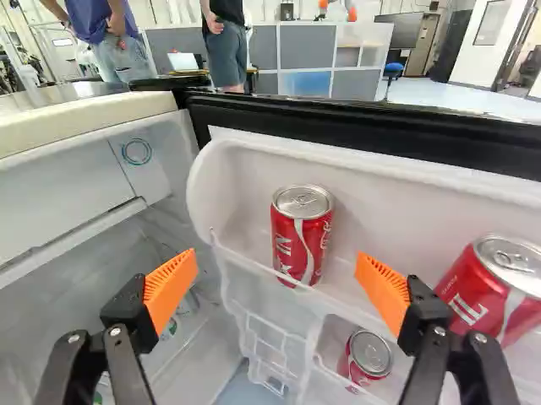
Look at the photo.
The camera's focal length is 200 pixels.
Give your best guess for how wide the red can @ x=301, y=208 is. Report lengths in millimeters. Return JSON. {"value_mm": 52}
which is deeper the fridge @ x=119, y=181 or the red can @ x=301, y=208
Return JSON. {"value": "fridge"}
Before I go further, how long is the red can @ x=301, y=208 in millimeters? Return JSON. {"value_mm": 97}
